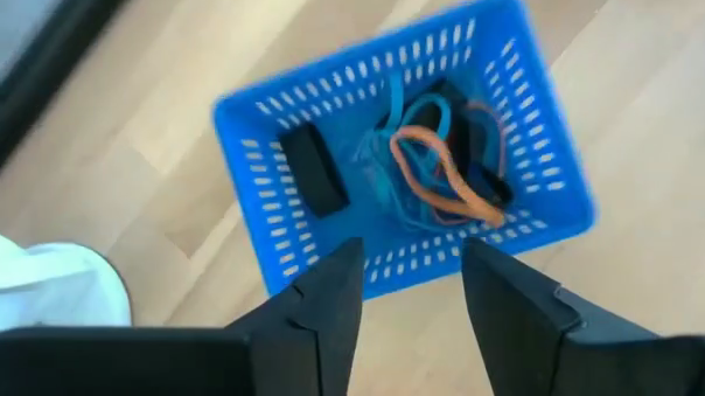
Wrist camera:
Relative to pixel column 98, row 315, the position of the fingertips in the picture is higher.
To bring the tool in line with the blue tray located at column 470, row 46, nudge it right.
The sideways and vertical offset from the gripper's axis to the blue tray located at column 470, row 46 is 39 millimetres right and 59 millimetres up.
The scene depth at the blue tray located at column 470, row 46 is 200 millimetres.
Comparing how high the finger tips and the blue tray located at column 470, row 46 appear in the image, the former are lower.
